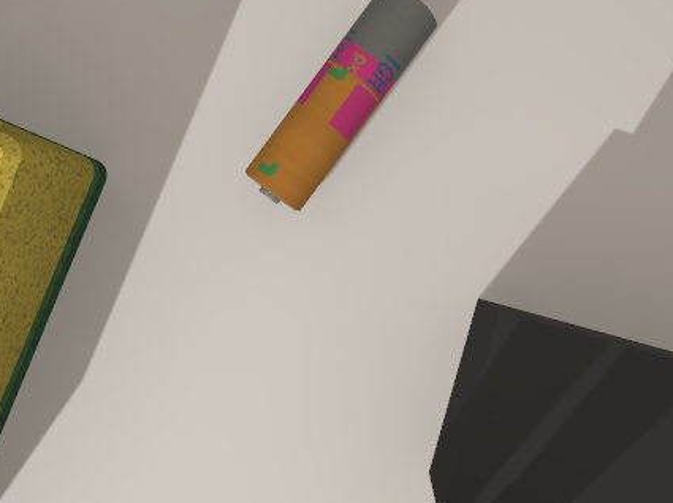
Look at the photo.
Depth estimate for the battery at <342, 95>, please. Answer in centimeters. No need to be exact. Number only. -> 14
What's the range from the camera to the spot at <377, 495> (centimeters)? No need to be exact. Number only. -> 16
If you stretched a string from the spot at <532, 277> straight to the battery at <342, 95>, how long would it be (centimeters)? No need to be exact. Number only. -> 6
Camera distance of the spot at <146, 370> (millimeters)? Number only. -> 160
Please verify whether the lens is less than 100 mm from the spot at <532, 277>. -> No
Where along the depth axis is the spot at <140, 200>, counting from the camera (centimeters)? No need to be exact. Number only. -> 16
